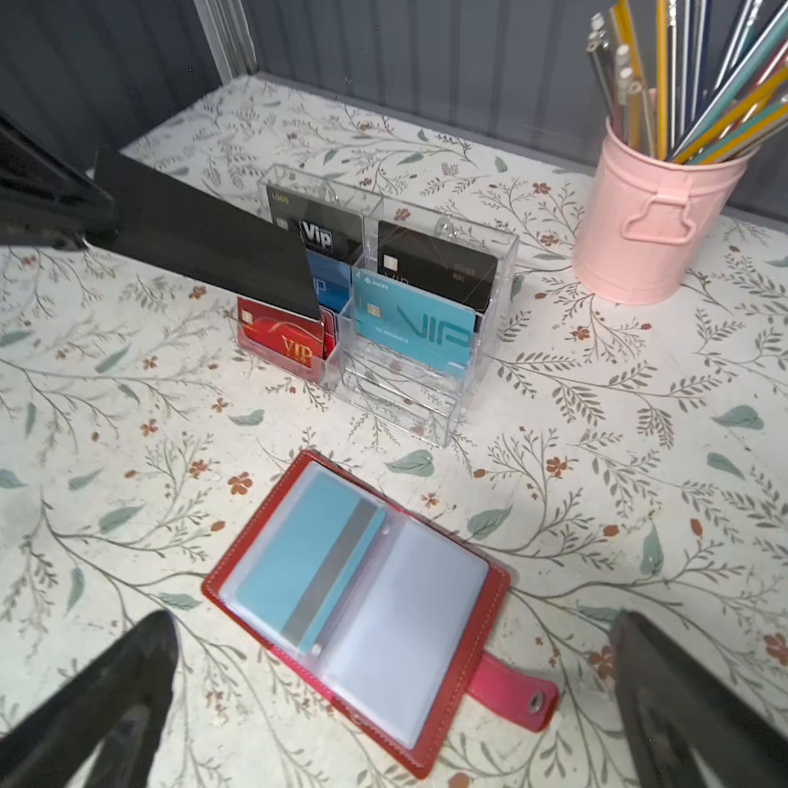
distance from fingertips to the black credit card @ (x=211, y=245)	13.9 cm
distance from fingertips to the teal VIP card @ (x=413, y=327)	23.0 cm
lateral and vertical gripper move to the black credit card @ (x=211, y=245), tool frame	left: 6.6 cm, up: 5.7 cm
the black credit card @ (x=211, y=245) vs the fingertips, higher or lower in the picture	higher
